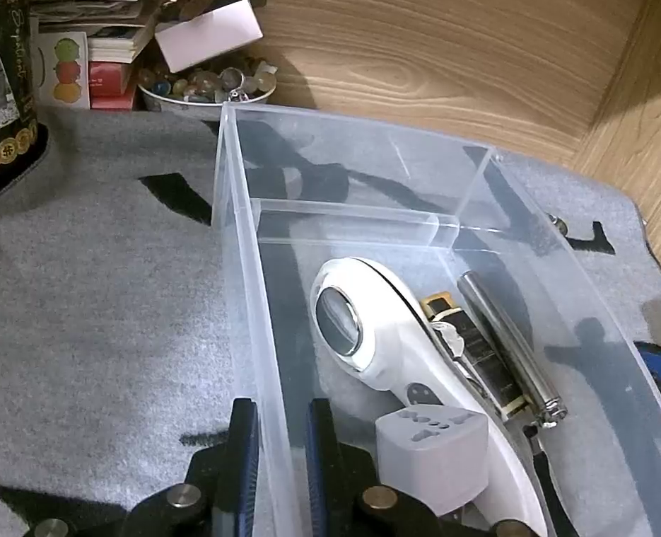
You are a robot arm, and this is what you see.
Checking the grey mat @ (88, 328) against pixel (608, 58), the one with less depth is the grey mat @ (88, 328).
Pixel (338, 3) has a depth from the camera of 340mm.
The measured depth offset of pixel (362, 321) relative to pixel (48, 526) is 117mm.
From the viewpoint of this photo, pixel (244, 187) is 153mm away.
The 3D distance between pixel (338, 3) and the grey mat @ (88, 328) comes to 335mm.
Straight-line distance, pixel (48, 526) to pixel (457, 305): 213mm.
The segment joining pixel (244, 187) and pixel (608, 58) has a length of 512mm.
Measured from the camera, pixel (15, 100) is 172mm away.
